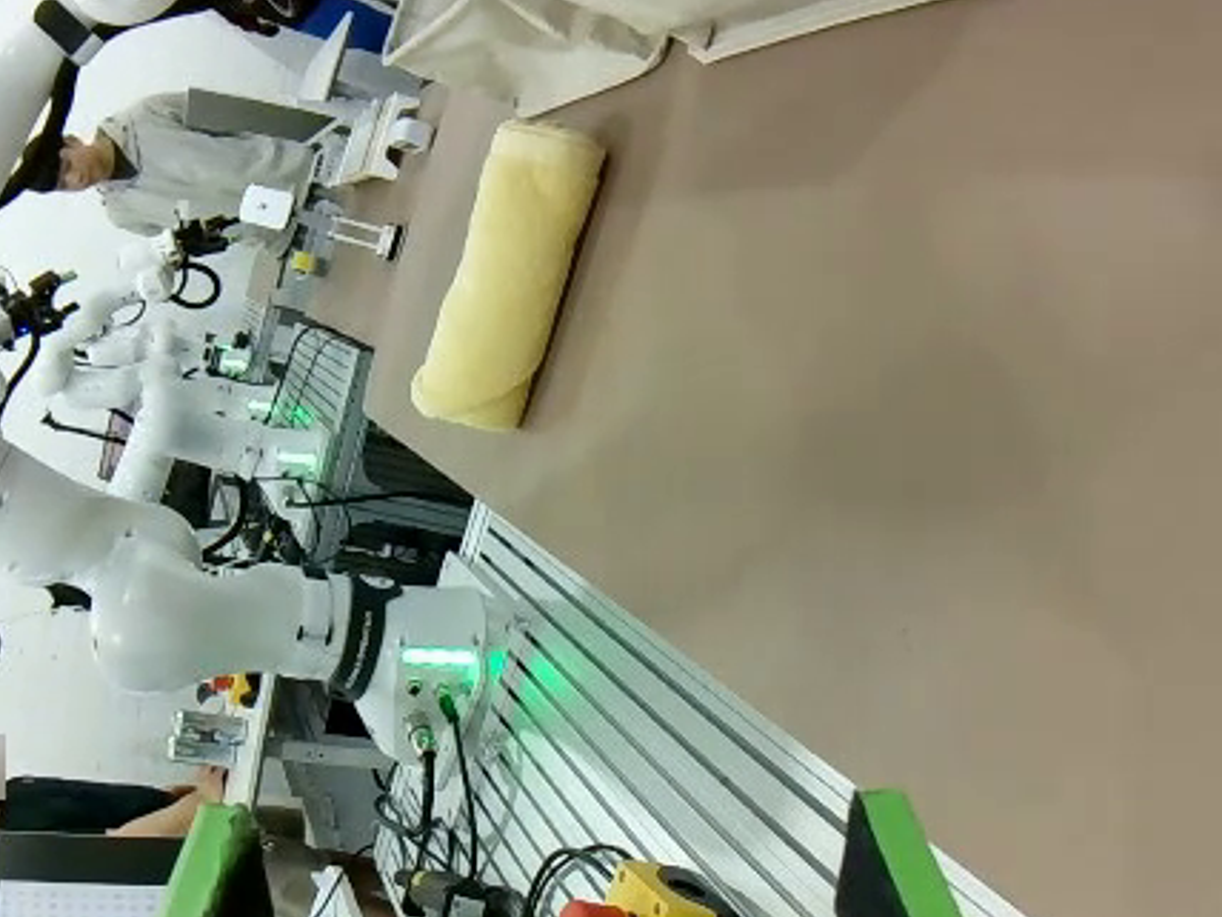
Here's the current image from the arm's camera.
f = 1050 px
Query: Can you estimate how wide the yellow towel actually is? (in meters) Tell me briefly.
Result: About 0.068 metres across.
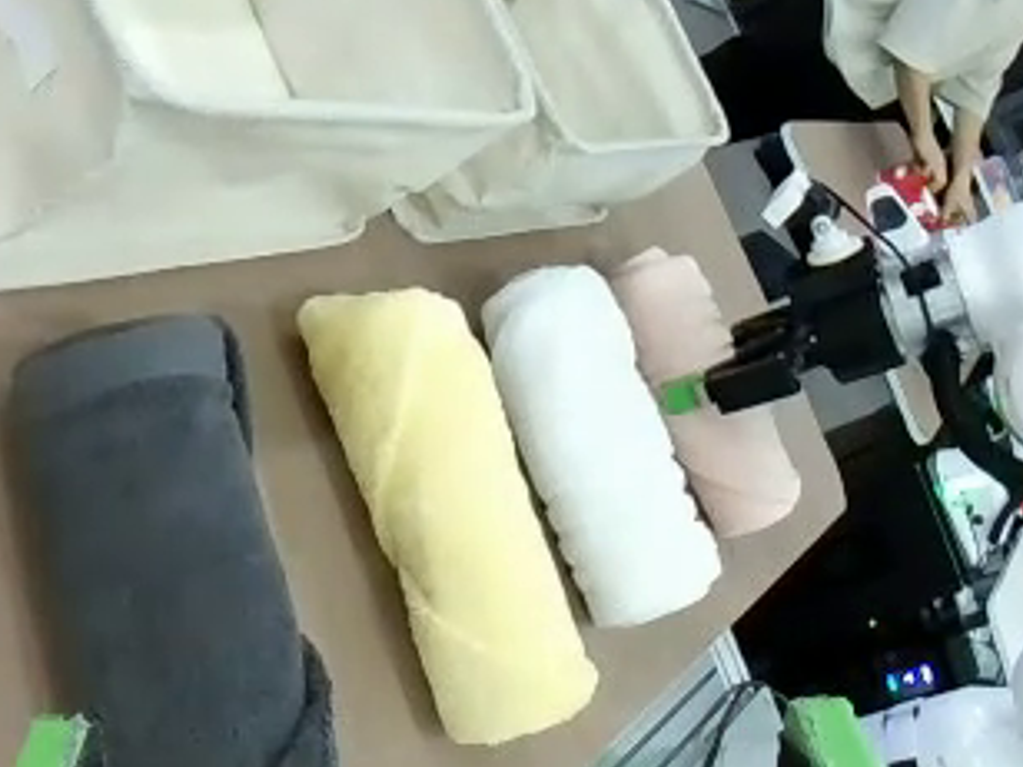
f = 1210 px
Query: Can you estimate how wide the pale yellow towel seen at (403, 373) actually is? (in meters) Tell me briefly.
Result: About 0.073 metres across.
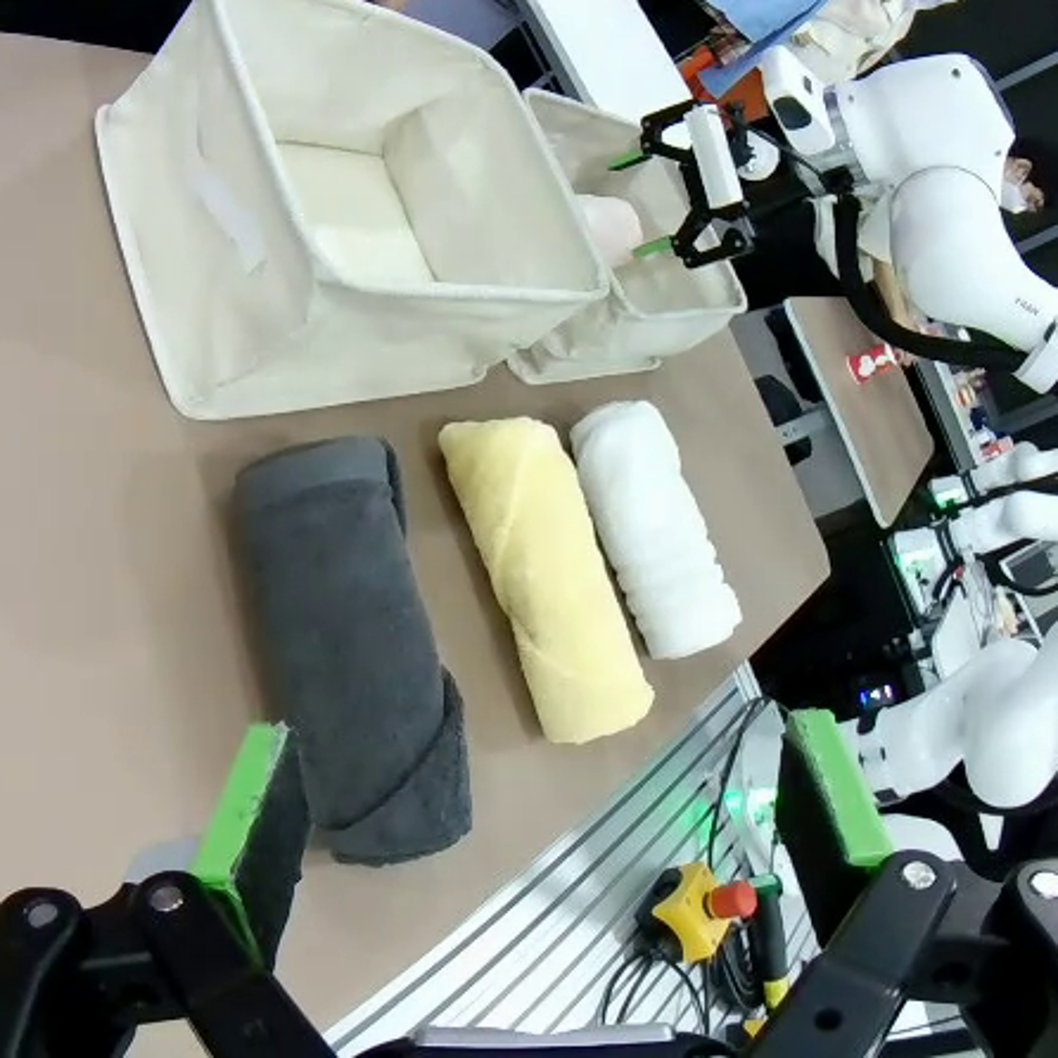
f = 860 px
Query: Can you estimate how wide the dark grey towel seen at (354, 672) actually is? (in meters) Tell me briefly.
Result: About 0.084 metres across.
